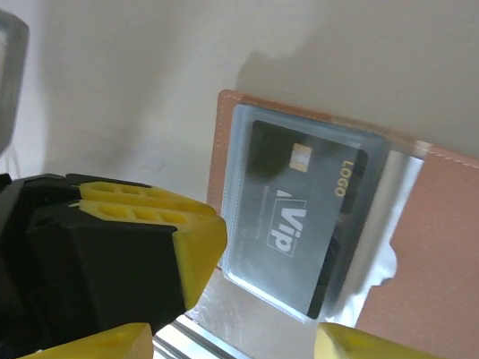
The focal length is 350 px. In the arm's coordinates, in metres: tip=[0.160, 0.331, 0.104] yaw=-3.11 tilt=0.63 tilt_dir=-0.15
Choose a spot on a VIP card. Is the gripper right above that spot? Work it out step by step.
VIP card: at (298, 209)
Spot straight below the gripper: (339, 241)
Gap right in the picture ~ -0.020 m
Gap up in the picture ~ 0.011 m
Picture right, in the arm's axes = (cos(yaw), sin(yaw)) = (cos(-3.11), sin(-3.11)) = (-1.000, -0.032)
Picture up, in the arm's axes = (-sin(yaw), cos(yaw)) = (0.032, -1.000)
Move = gap right * picture right + gap up * picture up = -0.020 * (-1.000, -0.032) + 0.011 * (0.032, -1.000) = (0.020, -0.010) m
Goal = tip + move = (0.160, 0.331) + (0.020, -0.010) = (0.180, 0.321) m
Distance to move = sqrt(0.020**2 + (-0.010)**2) = 0.022 m
Lined up (within 0.02 m)? 0.022 >= 0.02, so no
